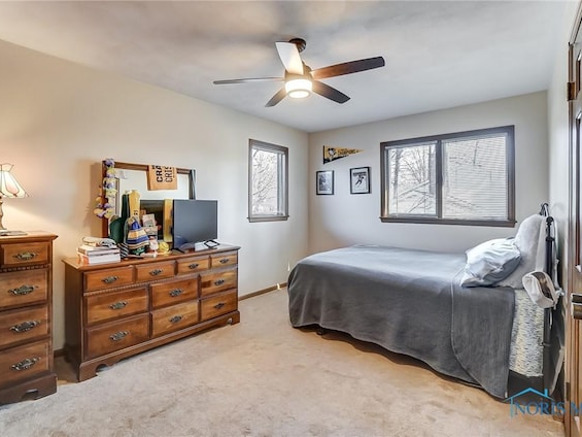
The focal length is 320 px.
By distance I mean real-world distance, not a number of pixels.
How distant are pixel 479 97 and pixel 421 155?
3.12 ft

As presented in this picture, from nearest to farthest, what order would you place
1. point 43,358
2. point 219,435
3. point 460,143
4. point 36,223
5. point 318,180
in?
1. point 219,435
2. point 43,358
3. point 36,223
4. point 460,143
5. point 318,180

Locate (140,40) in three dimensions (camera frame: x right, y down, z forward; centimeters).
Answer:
(-113, -134, 241)

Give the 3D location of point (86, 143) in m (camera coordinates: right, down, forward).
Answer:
(-1.85, -0.67, 2.89)

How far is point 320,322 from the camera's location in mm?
3173

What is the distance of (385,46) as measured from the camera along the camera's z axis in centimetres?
254

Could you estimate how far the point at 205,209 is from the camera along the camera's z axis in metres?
3.56

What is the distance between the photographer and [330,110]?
4.23m

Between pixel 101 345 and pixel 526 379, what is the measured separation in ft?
10.2

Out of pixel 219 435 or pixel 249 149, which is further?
pixel 249 149

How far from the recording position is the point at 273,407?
2084 millimetres

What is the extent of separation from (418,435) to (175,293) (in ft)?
7.20

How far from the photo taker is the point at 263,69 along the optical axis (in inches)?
115

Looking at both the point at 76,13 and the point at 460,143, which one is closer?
the point at 76,13

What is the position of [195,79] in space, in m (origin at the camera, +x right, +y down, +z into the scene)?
(-0.95, -1.37, 3.19)

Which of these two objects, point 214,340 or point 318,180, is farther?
point 318,180

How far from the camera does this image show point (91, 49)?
2565 mm

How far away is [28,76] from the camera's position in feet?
8.41

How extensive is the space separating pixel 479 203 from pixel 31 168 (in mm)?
4653

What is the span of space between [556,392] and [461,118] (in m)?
3.11

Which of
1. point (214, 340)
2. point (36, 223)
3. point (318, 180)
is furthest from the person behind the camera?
point (318, 180)

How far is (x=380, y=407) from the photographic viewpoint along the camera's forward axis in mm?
2083

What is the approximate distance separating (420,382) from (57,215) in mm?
3211
